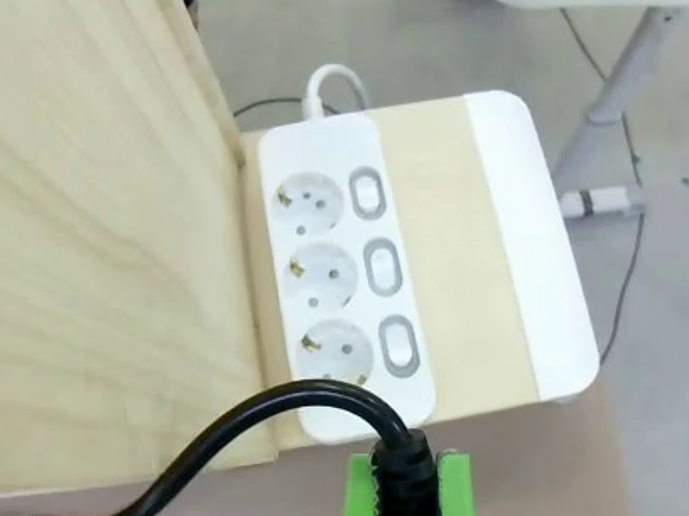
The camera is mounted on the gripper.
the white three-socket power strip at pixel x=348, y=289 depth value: 31 cm
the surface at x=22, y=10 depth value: 11 cm
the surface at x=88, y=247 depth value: 13 cm
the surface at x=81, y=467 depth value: 11 cm
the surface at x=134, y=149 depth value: 18 cm
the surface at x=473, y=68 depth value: 150 cm
